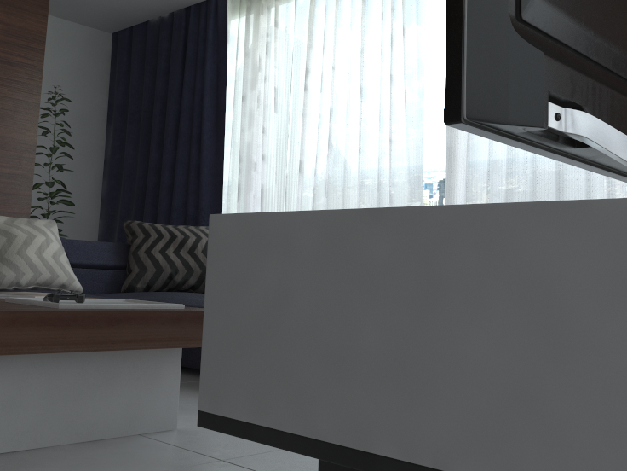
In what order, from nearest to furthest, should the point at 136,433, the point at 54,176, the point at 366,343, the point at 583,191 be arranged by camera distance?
the point at 366,343
the point at 136,433
the point at 583,191
the point at 54,176

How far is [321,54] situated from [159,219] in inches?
73.7

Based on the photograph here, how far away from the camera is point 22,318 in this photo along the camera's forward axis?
1740mm

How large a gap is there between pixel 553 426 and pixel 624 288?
10 cm

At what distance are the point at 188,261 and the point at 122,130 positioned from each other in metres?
2.52

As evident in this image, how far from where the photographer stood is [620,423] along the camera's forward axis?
0.47 m

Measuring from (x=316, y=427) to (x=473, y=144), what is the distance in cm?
360

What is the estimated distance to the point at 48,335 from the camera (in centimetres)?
179

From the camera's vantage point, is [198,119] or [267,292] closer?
[267,292]

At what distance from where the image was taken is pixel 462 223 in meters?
0.55

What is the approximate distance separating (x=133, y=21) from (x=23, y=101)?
1.69 metres

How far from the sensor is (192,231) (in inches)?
177

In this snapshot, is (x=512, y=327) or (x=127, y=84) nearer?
(x=512, y=327)

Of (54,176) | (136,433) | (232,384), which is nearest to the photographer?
(232,384)

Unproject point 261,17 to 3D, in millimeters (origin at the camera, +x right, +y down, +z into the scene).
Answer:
(-376, -1591, 5391)

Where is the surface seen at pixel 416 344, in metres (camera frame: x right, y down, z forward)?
(0.08, 0.08, 0.57)

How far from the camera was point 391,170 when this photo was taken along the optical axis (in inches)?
176

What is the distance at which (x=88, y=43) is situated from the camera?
6.43 m

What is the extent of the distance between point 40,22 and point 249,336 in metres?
4.93

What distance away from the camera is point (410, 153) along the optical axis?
14.6 ft

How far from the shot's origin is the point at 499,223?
1.73 ft

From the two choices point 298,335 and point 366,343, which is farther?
point 298,335

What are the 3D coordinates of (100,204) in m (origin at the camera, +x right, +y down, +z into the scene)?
(-1.87, -0.27, 6.53)
